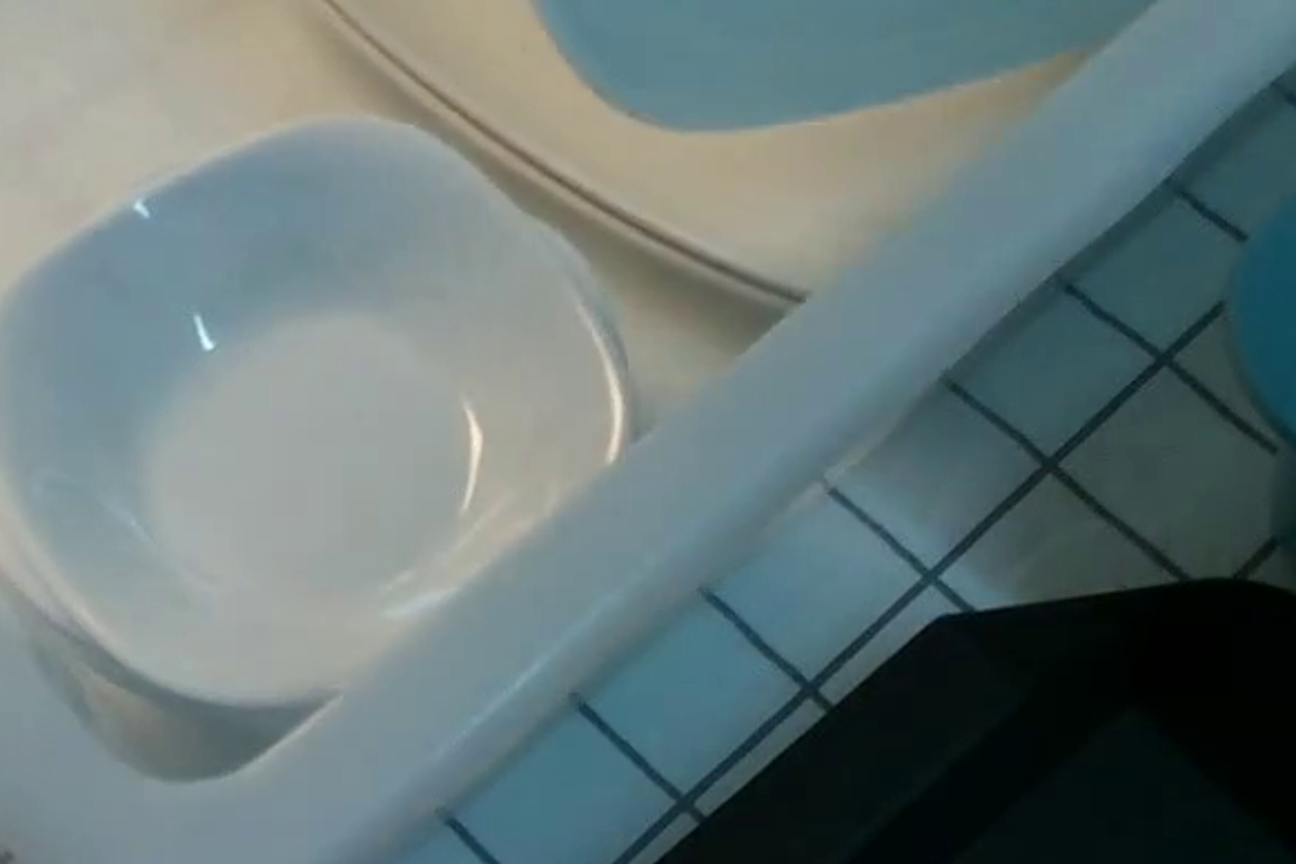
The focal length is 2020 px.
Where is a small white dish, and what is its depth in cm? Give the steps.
Location: (297, 379)
Edge pixels: (42, 596), (514, 206)
Apparent size = sqrt((514 - 42)^2 + (596 - 206)^2) = 612 px
True size: about 12.9 cm
Depth = focal length * true size / apparent size = 2020 * 12.9 / 612 = 42.6 cm
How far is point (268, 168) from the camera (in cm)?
43.8
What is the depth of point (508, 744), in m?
0.311
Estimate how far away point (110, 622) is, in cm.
39.7
